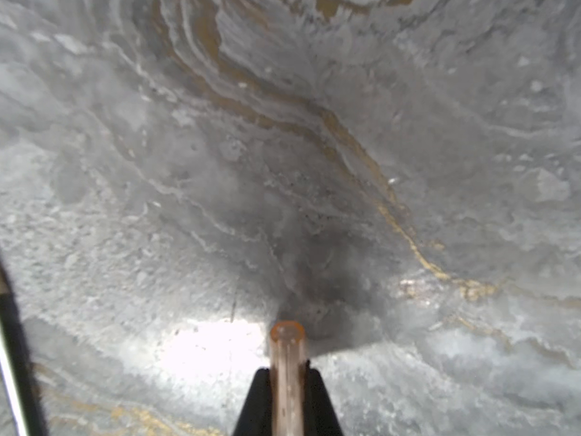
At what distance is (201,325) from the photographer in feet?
0.34

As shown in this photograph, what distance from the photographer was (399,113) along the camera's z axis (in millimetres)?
83

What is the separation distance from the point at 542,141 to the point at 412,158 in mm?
34

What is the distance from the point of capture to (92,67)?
8.4cm

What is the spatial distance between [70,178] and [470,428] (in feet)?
0.49

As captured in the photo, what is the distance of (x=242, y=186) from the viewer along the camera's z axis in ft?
0.30

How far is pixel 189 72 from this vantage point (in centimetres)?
8.3

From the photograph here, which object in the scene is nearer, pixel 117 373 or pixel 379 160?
pixel 379 160

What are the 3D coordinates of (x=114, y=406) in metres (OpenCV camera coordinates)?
(-0.062, 0.062, 0.116)

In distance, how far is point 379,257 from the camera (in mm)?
95

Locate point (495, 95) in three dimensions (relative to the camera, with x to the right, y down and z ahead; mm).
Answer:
(53, -29, 80)

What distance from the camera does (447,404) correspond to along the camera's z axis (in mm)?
109

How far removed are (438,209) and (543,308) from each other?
0.04 m

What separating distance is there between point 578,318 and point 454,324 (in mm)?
37

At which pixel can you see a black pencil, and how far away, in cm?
[12, 372], 11.3 cm

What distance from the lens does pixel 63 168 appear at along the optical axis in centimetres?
9.2
